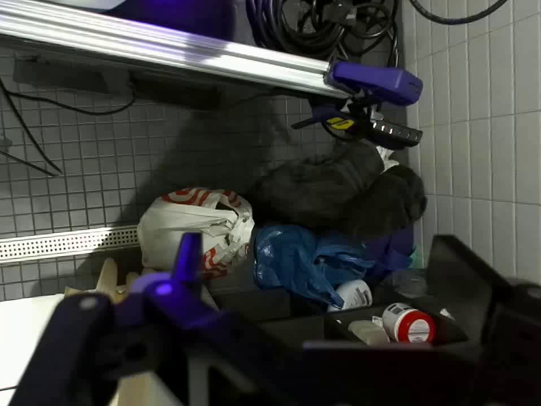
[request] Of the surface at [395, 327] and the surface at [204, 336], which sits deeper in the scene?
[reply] the surface at [395, 327]
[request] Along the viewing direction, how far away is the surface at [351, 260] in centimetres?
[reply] about 112.0 cm
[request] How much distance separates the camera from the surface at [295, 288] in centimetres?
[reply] about 126.2 cm
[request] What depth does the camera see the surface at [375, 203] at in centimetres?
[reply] about 145.9 cm
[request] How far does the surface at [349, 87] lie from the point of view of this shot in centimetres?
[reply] about 42.2 cm
